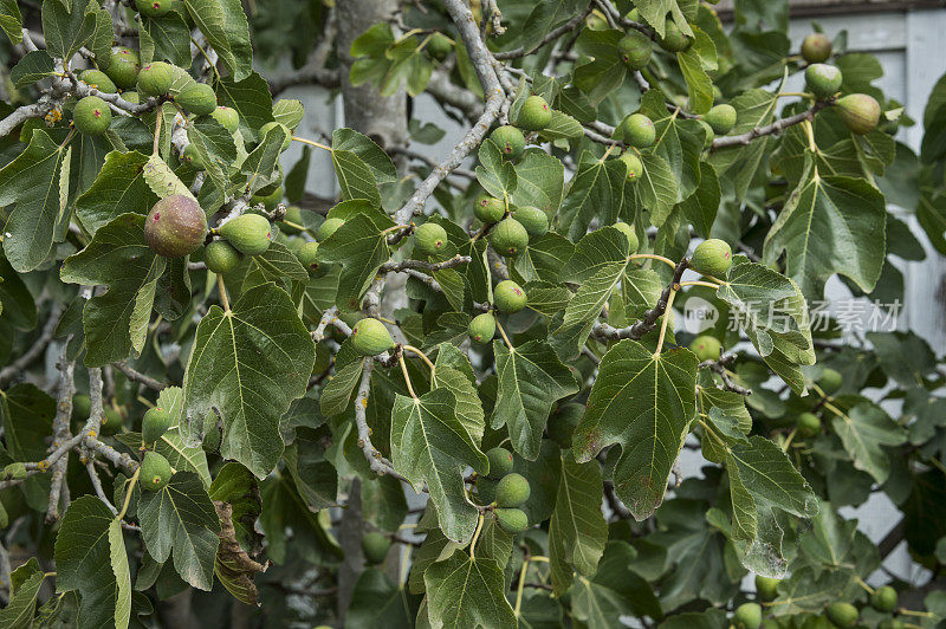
The physical width of the unripe fig located at (175, 226) comes out to 4.6 centimetres.
The z-distance from the camera to the unripe fig located at (175, 226) is 98.4 centimetres.
